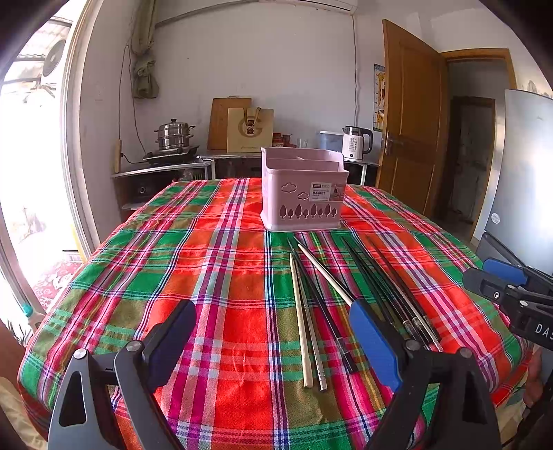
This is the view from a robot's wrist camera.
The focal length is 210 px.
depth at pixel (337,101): 56.7 inches
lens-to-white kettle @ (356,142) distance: 47.4 inches
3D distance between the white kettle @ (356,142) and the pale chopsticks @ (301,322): 52.7 inches
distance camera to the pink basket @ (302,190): 13.7 inches
